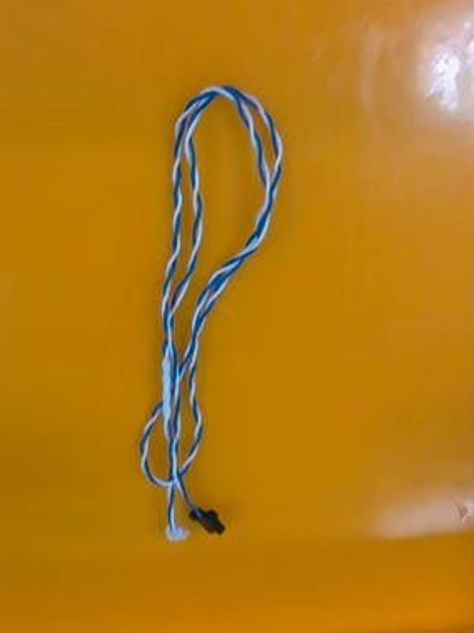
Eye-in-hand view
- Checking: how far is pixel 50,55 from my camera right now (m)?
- about 0.202m
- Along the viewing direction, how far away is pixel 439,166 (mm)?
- about 218mm
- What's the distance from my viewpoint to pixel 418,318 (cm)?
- about 23.1cm
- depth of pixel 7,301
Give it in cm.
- about 21.9cm
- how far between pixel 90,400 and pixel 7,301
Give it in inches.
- about 1.7in
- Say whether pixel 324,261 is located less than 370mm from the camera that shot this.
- yes
